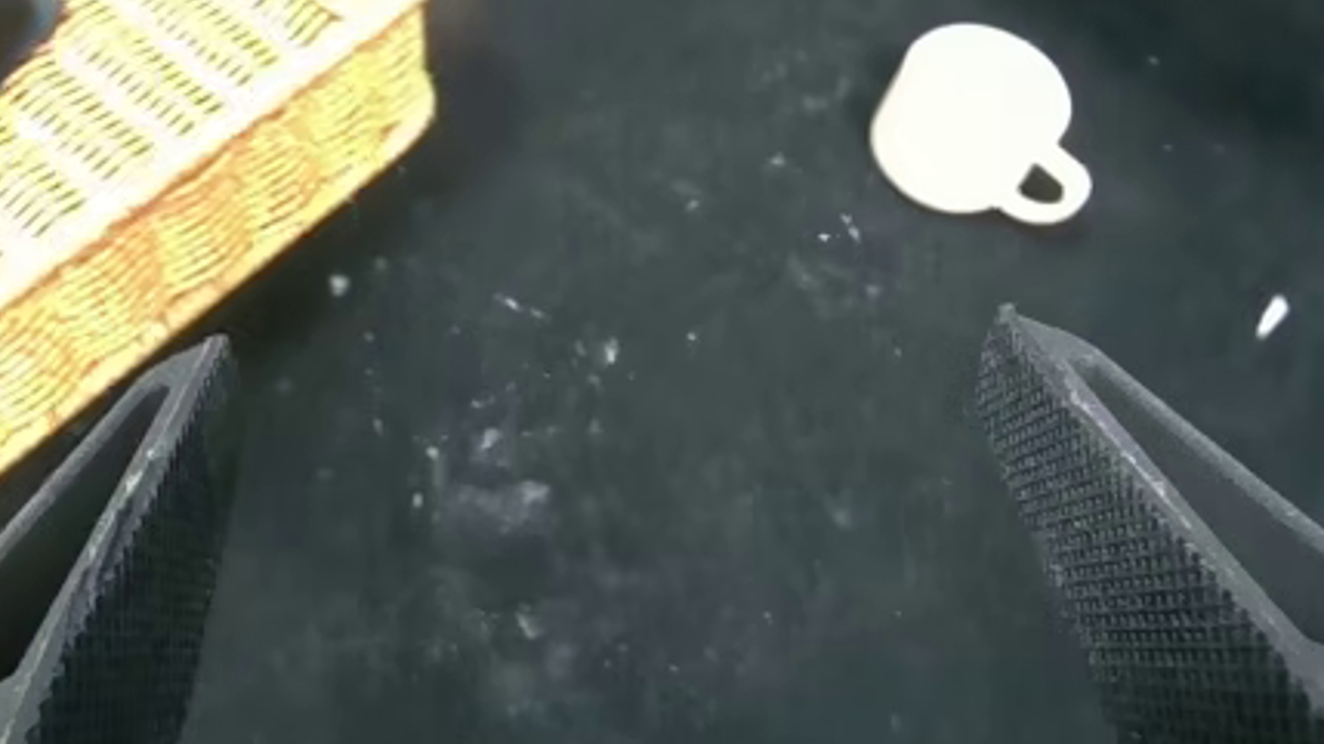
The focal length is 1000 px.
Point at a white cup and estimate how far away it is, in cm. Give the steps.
Pixel: (970, 121)
Edges: (880, 108), (1067, 132)
Size in the image = sqrt((1067 - 880)**2 + (132 - 108)**2) = 189 px
Real size ~ 6.0 cm
Distance = focal length * real size / size in the image = 1000 * 6.0 / 189 = 31.7 cm
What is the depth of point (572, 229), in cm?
34.1
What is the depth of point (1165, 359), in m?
0.333
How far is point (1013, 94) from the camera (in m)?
0.333
